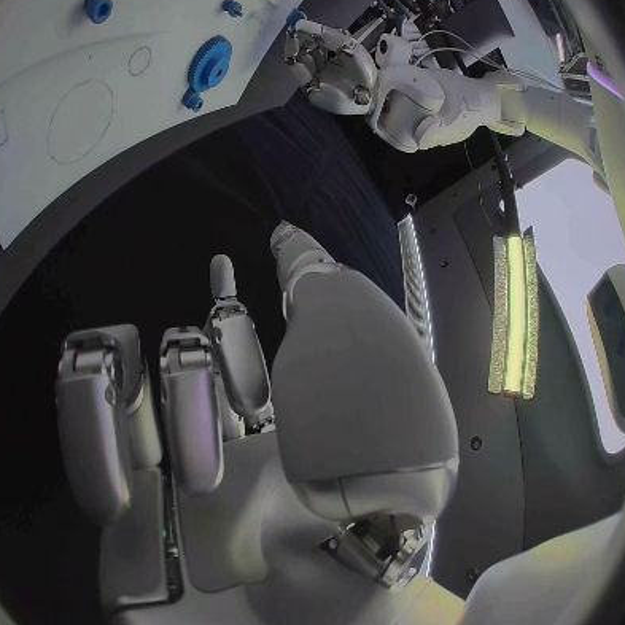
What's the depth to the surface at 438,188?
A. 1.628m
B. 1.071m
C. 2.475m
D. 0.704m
C
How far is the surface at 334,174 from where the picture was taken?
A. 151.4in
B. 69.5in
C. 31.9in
B
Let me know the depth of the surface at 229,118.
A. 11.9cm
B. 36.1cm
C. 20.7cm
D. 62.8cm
B
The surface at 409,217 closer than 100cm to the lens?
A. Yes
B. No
B
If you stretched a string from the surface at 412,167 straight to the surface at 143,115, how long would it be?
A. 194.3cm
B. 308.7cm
B
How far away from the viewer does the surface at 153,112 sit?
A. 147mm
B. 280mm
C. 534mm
A
